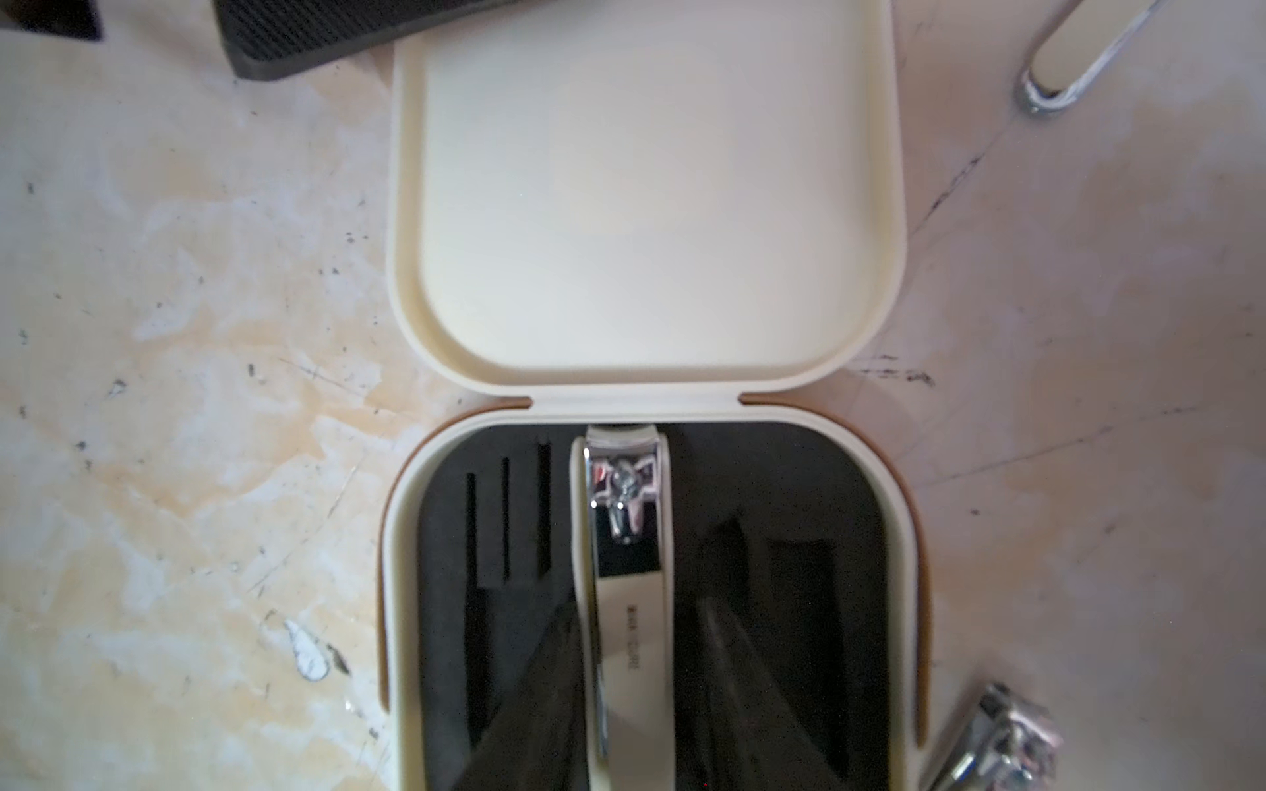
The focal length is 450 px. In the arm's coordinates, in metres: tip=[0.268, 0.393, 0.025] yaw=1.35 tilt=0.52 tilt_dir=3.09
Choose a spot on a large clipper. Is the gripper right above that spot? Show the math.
Large clipper: at (628, 652)
Spot straight below the gripper: (636, 643)
Gap right in the picture ≈ -0.001 m
Gap up in the picture ≈ 0.000 m
Picture right, in the arm's axes = (cos(yaw), sin(yaw)) = (cos(1.35), sin(1.35)) = (0.219, 0.976)
Picture up, in the arm's axes = (-sin(yaw), cos(yaw)) = (-0.976, 0.219)
Move = gap right × picture right + gap up × picture up = -0.001 × (0.219, 0.976) + 0.000 × (-0.976, 0.219) = (0.000, -0.001) m
Target = tip + move = (0.268, 0.393) + (0.000, -0.001) = (0.268, 0.392) m
Distance to move = √(0.000² + (-0.001)²) = 0.001 m
Lined up (within 0.02 m)? 0.001 < 0.02, so yes
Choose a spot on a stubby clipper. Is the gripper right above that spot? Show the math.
Stubby clipper: at (994, 747)
Spot straight below the gripper: (636, 643)
Gap right in the picture ≈ 0.076 m
Gap up in the picture ≈ -0.020 m
Picture right, in the arm's axes = (cos(yaw), sin(yaw)) = (cos(1.35), sin(1.35)) = (0.219, 0.976)
Picture up, in the arm's axes = (-sin(yaw), cos(yaw)) = (-0.976, 0.219)
Move = gap right × picture right + gap up × picture up = 0.076 × (0.219, 0.976) + (-0.020) × (-0.976, 0.219) = (0.036, 0.070) m
Target = tip + move = (0.268, 0.393) + (0.036, 0.070) = (0.304, 0.463) m
Distance to move = √(0.036² + 0.070²) = 0.079 m
Lined up (within 0.02 m)? 0.079 ≥ 0.02, so no
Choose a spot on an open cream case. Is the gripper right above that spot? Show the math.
Open cream case: at (405, 549)
Spot straight below the gripper: (636, 643)
Gap right in the picture ≈ -0.055 m
Gap up in the picture ≈ 0.015 m
Picture right, in the arm's axes = (cos(yaw), sin(yaw)) = (cos(1.35), sin(1.35)) = (0.219, 0.976)
Picture up, in the arm's axes = (-sin(yaw), cos(yaw)) = (-0.976, 0.219)
Move = gap right × picture right + gap up × picture up = -0.055 × (0.219, 0.976) + 0.015 × (-0.976, 0.219) = (-0.027, -0.050) m
Target = tip + move = (0.268, 0.393) + (-0.027, -0.050) = (0.241, 0.343) m
Distance to move = √((-0.027)² + (-0.050)²) = 0.057 m
Lined up (within 0.02 m)? 0.057 ≥ 0.02, so no
